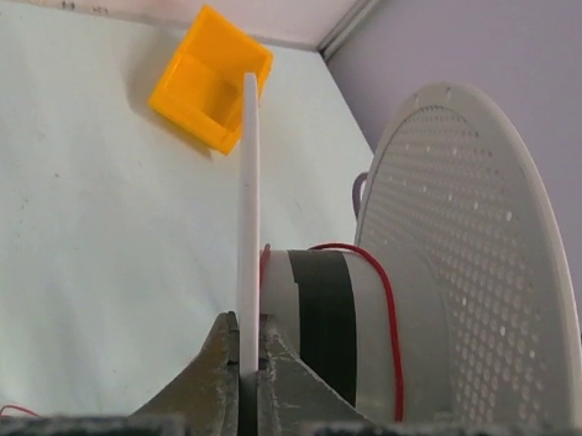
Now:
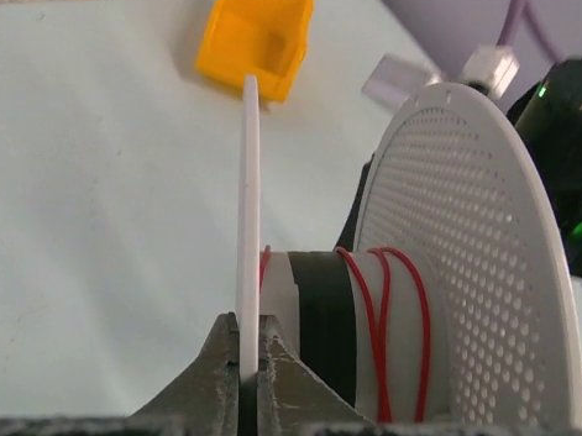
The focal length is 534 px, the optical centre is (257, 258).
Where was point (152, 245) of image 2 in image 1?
[76, 277]
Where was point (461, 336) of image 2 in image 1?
moved
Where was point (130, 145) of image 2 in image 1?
[69, 168]
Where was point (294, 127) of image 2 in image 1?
[233, 179]
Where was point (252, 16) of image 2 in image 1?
[211, 62]
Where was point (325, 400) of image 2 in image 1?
on the gripper
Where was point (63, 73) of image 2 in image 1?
[11, 79]
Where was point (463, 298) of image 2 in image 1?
moved
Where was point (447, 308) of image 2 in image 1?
moved
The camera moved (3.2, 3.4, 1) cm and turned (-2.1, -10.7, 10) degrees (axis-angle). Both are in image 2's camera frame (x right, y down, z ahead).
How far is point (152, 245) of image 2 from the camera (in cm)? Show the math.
In image 1: (76, 277)
Lens distortion: small
With the camera's turn undone = (76, 277) rotated by (2.1, 10.7, -10) degrees = (185, 278)
Disparity in x = 185 - 152 = 33 px
Pixels from centre = 185 - 257 = -72 px
Depth = (focal length * move right - pixels from centre * move ahead) / disparity = (534 * 3.2 - (-72) * 1) / 33 = (1708.8 - (-72)) / 33 = 1780.8 / 33 = 54.0 cm
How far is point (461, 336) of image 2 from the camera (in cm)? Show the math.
In image 1: it moved, so can't triangulate
Estimated depth ~ 14.7 cm
